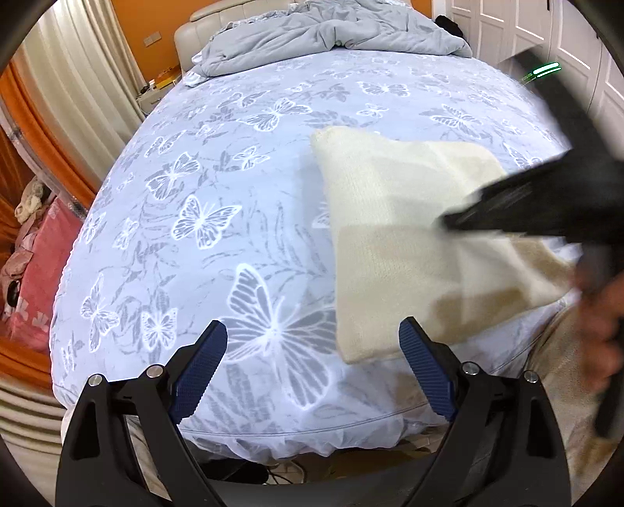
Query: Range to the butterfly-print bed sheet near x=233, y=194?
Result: As far as I can tell, the butterfly-print bed sheet near x=233, y=194 is 337 mm from the camera.
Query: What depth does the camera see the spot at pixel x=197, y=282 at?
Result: The distance between the lens and the spot at pixel x=197, y=282 is 269 mm.
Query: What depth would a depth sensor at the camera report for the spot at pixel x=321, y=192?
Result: As far as I can tell, the spot at pixel x=321, y=192 is 314 mm from the camera.
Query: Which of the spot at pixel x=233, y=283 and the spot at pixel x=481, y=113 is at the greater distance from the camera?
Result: Between the spot at pixel x=481, y=113 and the spot at pixel x=233, y=283, the one that lies farther from the camera is the spot at pixel x=481, y=113.
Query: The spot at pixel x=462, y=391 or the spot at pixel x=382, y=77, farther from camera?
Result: Measured from the camera, the farther of the spot at pixel x=462, y=391 and the spot at pixel x=382, y=77 is the spot at pixel x=382, y=77.
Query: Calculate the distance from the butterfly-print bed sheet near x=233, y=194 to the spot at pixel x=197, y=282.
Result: distance from the butterfly-print bed sheet near x=233, y=194 to the spot at pixel x=197, y=282 is roughly 142 mm
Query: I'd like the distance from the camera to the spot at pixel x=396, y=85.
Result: Relative to the camera, the spot at pixel x=396, y=85 sits at a depth of 492 mm.
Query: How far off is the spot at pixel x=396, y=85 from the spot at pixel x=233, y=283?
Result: distance from the spot at pixel x=233, y=283 to the spot at pixel x=396, y=85 is roughly 617 mm
